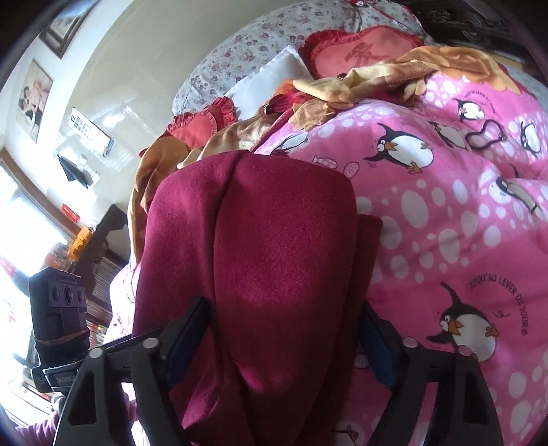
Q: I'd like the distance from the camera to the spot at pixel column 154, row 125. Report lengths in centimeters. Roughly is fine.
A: The depth is 98 cm.
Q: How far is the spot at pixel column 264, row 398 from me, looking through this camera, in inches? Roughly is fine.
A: 3 in.
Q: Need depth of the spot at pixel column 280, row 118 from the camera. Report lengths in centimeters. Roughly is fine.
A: That's 27 cm.
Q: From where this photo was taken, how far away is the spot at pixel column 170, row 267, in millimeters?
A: Its depth is about 123 mm.
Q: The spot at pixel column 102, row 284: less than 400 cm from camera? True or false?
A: true
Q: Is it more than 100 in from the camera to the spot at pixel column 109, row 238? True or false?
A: false
